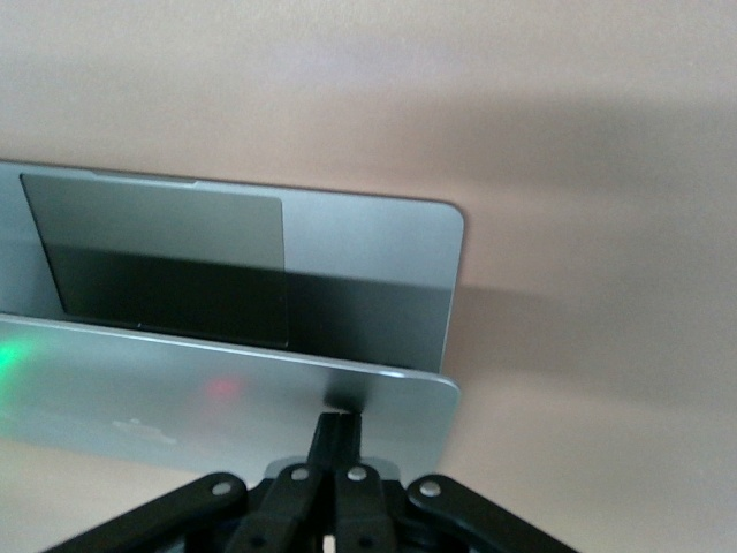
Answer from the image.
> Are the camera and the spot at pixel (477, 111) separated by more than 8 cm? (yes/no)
Yes.
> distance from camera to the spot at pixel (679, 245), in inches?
7.8 in from the camera.
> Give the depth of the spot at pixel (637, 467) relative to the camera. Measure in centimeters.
Its depth is about 26.1 cm.
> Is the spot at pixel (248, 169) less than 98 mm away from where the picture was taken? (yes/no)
No.
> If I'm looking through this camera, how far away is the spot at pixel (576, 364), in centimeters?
Looks like 23.4 cm.
